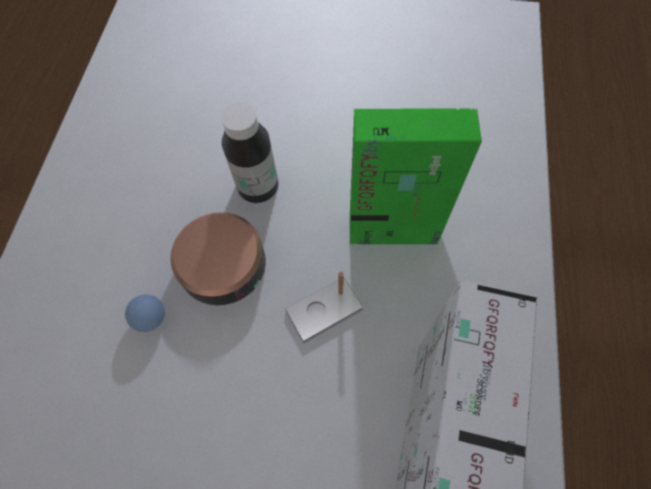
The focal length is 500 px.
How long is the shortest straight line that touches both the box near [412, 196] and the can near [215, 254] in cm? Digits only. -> 8.4
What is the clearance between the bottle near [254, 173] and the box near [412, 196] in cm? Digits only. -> 8.2
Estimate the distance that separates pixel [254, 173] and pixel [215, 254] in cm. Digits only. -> 8.4
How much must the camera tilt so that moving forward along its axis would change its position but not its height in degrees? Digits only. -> 65
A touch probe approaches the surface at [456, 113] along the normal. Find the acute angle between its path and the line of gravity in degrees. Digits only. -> 1
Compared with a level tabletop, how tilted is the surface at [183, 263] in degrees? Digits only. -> 0
